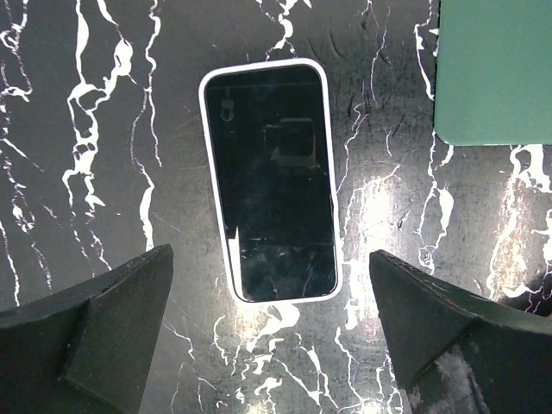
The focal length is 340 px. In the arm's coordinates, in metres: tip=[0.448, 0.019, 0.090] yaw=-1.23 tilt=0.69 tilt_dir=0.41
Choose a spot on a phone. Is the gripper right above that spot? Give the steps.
Phone: pixel (265, 111)
Going straight down, the gripper lands at: (279, 222)
Error right in the image ≈ -0.009 m
Error up in the image ≈ 0.068 m
Image right, in the arm's axes = (cos(yaw), sin(yaw)) = (cos(-1.23), sin(-1.23)) = (0.334, -0.942)
Image up, in the arm's axes = (-sin(yaw), cos(yaw)) = (0.942, 0.334)
Move = error right × image right + error up × image up = -0.009 × (0.334, -0.942) + 0.068 × (0.942, 0.334) = (0.061, 0.031) m
Target = tip + move = (0.448, 0.019) + (0.061, 0.031) = (0.509, 0.050) m
Distance to move = √(0.061² + 0.031²) = 0.068 m
Lined up (within 0.02 m)? 0.068 ≥ 0.02, so no
